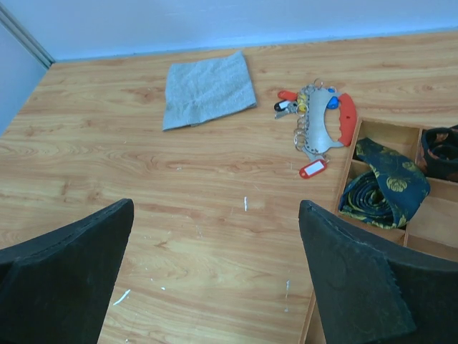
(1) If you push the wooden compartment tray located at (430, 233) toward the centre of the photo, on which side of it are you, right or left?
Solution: right
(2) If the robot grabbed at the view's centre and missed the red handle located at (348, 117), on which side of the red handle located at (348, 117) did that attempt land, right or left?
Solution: left
